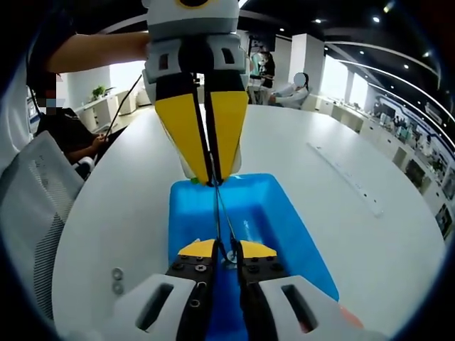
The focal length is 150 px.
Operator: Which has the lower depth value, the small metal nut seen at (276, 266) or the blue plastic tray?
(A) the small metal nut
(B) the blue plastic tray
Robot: A
